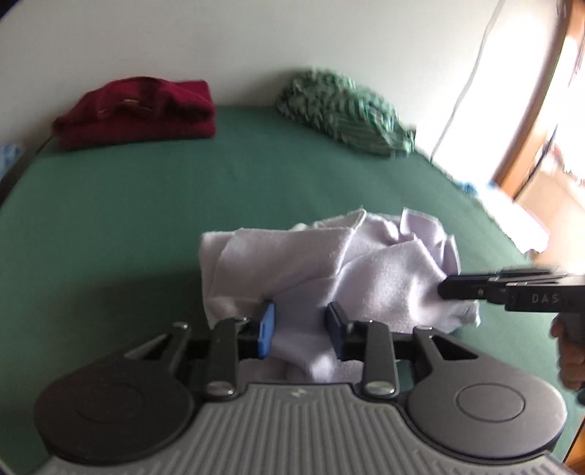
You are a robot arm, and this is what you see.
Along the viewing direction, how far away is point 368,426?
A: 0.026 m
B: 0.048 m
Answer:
B: 0.048 m
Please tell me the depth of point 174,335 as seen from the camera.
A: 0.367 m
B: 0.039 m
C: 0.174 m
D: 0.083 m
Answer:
D: 0.083 m
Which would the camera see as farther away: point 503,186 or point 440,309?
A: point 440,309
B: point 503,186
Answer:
B: point 503,186
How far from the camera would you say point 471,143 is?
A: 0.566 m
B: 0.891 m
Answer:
B: 0.891 m
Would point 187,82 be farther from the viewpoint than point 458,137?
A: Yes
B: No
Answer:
B: No
